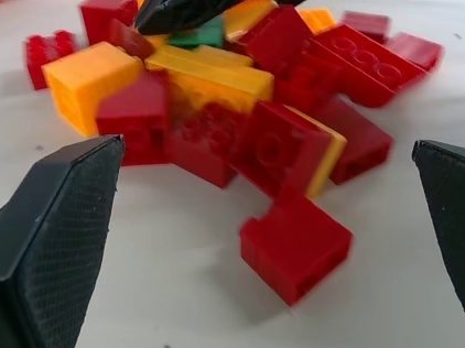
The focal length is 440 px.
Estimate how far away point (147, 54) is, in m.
0.226
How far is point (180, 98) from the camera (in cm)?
21.6
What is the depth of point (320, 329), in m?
0.146
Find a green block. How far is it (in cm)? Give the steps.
Position in the image: (211, 33)
Opposite edges: (172, 33), (223, 31)
Size in pixels = sqrt((223 - 172)^2 + (33 - 31)^2) = 51 px
Actual size ≈ 2.7 cm
Depth = focal length * actual size / size in pixels = 440 * 2.7 / 51 = 23.3 cm
